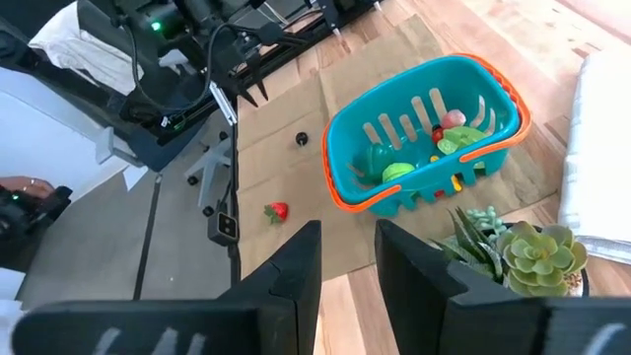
- the red strawberry near (277, 210) depth estimate (m): 0.538
- the basket near (390, 117) width (real) (m): 0.244
